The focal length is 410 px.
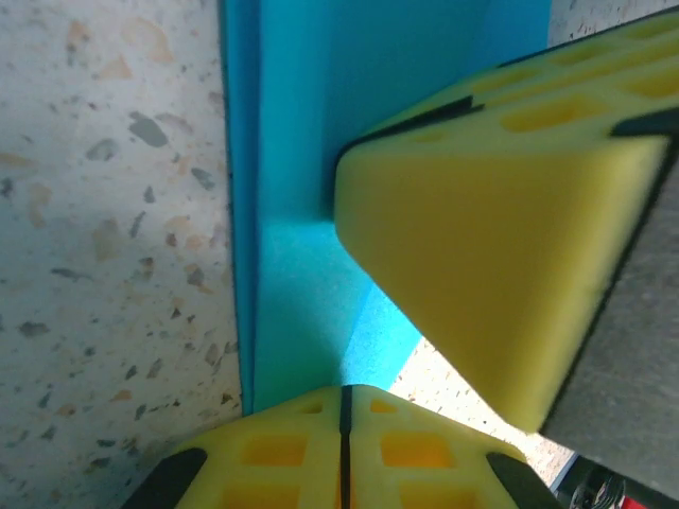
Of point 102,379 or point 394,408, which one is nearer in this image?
point 102,379

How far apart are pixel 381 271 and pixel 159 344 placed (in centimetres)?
3.4

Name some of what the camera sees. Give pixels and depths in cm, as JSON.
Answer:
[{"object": "creased paper", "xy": [298, 159], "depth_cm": 6.5}]

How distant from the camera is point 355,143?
0.218 ft

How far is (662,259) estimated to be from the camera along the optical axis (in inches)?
1.37

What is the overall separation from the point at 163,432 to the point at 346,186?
0.159 feet

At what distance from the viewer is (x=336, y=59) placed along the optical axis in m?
0.065

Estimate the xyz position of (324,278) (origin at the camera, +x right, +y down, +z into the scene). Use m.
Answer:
(-0.003, 0.005, 0.077)

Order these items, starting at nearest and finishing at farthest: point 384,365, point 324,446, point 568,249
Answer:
point 568,249
point 324,446
point 384,365

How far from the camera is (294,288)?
73 millimetres

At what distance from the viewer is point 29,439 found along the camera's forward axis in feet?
0.173

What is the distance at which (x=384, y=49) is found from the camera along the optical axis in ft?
0.231

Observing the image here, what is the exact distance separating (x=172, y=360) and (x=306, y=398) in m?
0.029

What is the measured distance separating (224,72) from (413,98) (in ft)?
0.124

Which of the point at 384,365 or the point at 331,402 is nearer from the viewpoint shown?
the point at 331,402

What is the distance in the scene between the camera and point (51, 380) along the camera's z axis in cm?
5.2

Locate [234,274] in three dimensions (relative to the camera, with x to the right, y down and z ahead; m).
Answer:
(-0.017, 0.003, 0.066)

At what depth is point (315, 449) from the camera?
6.3 cm
